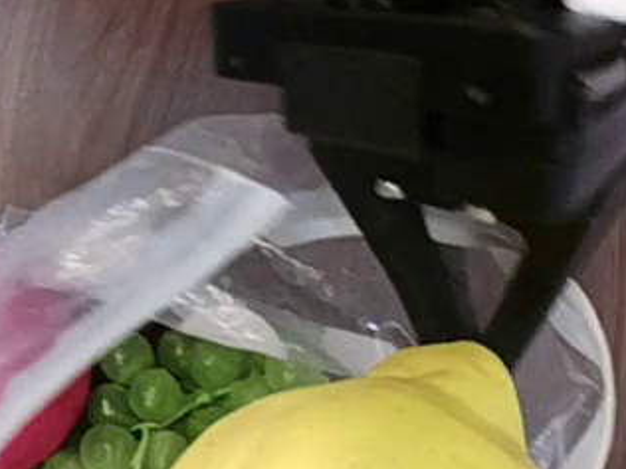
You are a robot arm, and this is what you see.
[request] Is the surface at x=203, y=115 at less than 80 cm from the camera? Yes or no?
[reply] Yes
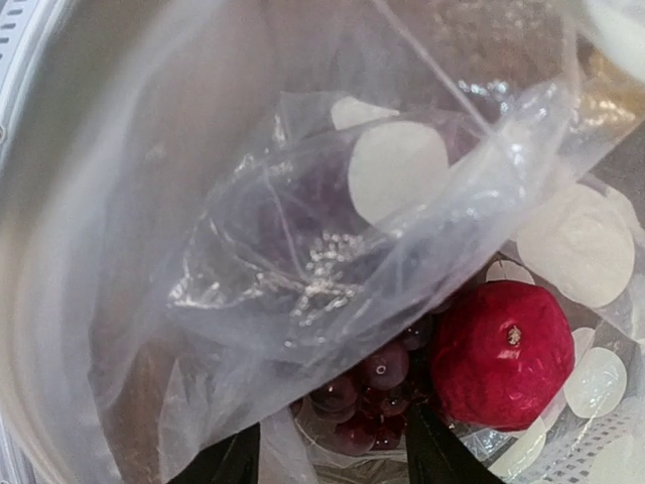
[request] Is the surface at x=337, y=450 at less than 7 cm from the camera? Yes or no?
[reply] No
